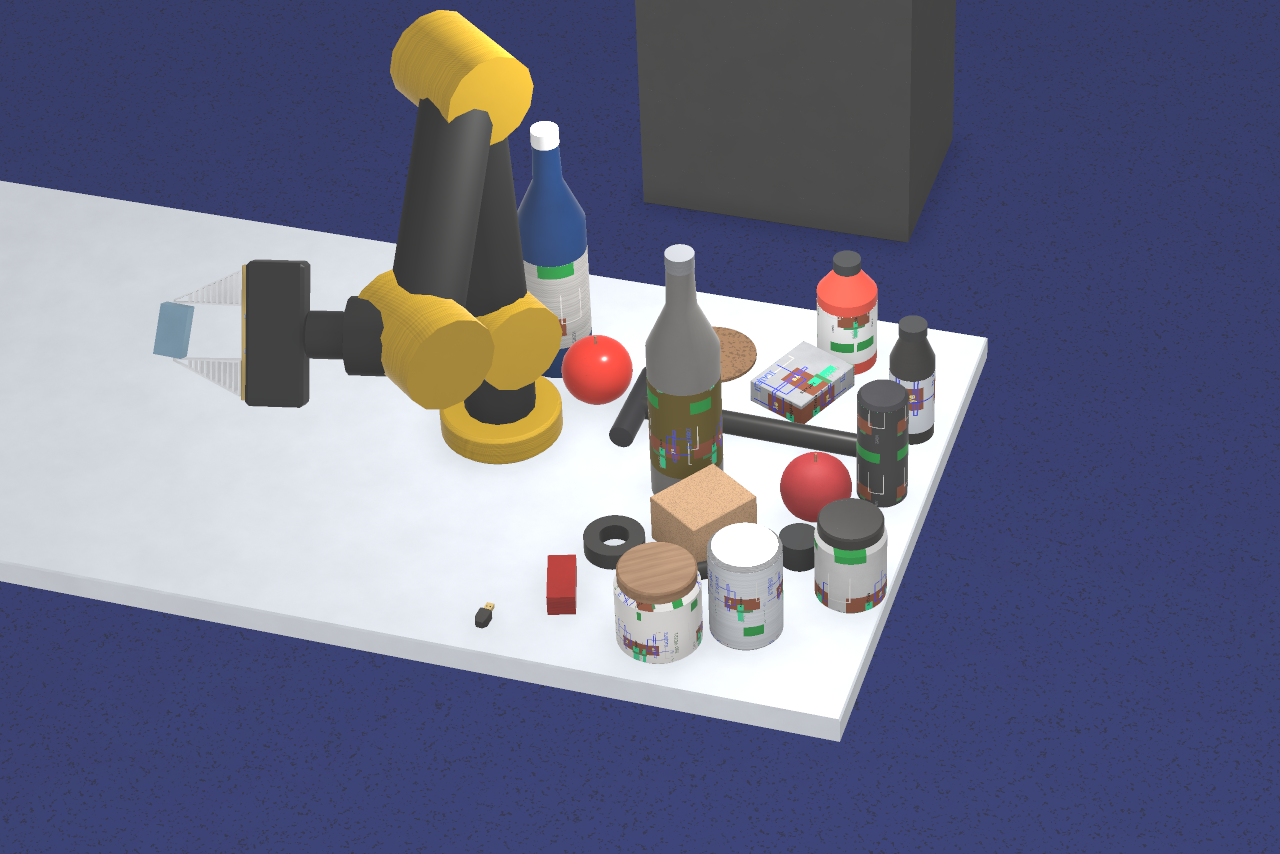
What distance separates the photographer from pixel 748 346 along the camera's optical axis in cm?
383.1

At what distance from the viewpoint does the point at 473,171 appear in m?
3.398

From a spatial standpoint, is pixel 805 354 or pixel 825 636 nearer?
pixel 825 636

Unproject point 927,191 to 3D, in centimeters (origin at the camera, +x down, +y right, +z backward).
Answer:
(-36.3, 44.3, -538.2)

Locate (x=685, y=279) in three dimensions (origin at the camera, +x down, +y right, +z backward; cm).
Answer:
(-14.7, 4.5, -347.1)

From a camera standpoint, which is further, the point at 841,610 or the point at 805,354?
the point at 805,354

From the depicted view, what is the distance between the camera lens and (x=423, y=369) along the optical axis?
3323mm

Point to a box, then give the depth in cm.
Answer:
(700, 509), 353.9 cm

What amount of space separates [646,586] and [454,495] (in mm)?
342

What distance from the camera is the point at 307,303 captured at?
3.386 meters

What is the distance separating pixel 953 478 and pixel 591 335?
48.36 inches

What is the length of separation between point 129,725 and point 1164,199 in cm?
184.2

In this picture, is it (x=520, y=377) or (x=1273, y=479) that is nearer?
(x=520, y=377)

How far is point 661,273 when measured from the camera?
5.269 m

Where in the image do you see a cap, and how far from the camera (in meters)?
(798, 547), 3.528 meters

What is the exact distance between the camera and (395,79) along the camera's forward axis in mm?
3464

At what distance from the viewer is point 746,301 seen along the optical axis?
390.2cm

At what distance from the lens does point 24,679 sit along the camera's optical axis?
4619 millimetres

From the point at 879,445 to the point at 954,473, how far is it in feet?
4.379
